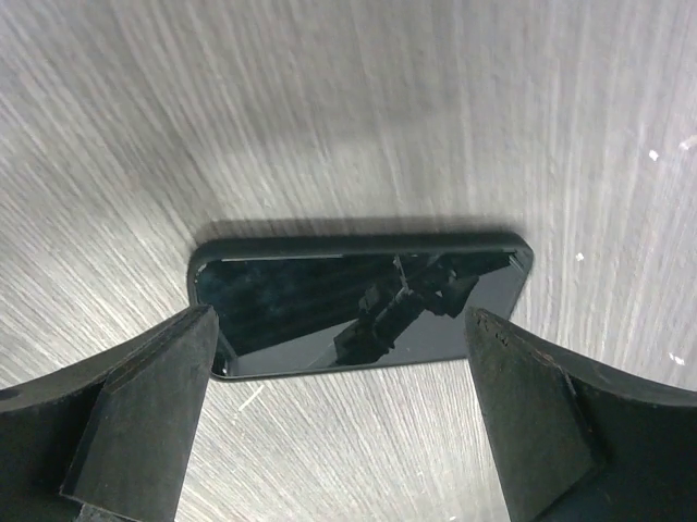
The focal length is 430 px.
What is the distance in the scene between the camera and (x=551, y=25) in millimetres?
143

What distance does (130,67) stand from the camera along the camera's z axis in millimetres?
125

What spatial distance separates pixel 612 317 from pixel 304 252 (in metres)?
0.196

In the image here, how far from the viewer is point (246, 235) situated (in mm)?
168

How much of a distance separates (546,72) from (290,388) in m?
0.188

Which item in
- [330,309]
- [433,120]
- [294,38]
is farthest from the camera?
[330,309]

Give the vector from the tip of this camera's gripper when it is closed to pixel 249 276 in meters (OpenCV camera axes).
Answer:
(-0.036, -0.013, 0.018)

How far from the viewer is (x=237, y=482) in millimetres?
279

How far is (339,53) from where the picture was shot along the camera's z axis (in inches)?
5.31

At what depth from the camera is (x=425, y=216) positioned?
180 millimetres

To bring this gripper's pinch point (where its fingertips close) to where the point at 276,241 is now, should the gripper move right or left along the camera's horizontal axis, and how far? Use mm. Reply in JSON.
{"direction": "left", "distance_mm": 26}

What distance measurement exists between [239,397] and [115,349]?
0.136 m

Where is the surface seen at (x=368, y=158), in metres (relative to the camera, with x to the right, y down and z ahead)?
(0.007, -0.039, 0.159)

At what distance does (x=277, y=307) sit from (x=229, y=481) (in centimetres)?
16.4

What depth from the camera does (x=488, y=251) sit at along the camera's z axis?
187 millimetres

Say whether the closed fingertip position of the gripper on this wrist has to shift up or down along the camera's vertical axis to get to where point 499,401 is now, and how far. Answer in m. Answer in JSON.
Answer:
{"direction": "down", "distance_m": 0.020}

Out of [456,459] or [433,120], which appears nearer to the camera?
[433,120]

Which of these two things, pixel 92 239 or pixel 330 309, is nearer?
pixel 92 239

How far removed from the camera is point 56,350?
18.3cm

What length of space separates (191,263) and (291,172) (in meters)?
0.052

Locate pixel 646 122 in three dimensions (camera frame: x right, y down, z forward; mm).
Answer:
(122, -58, 173)

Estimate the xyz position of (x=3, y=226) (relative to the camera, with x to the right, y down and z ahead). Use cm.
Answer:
(-11.9, -1.3, 14.6)

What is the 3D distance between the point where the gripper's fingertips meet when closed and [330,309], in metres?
0.039

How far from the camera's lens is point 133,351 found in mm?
99

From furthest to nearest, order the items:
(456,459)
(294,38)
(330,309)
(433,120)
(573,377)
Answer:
(456,459) > (330,309) > (433,120) > (294,38) > (573,377)

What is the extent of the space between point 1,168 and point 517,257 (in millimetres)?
197

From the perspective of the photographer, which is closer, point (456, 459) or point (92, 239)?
point (92, 239)
